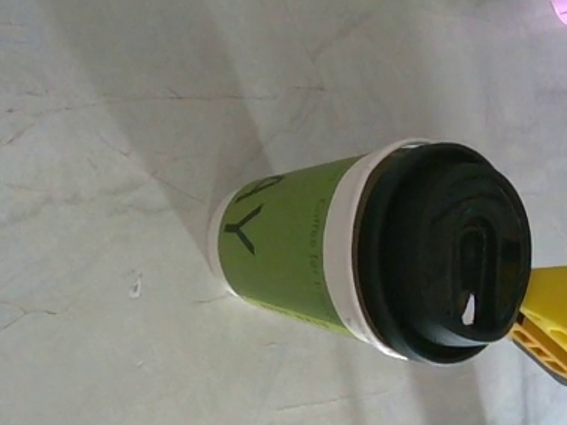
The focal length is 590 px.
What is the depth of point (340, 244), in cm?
21.2
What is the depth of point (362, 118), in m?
0.37
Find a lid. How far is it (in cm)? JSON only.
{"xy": [446, 232], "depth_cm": 20.9}
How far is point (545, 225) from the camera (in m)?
0.56
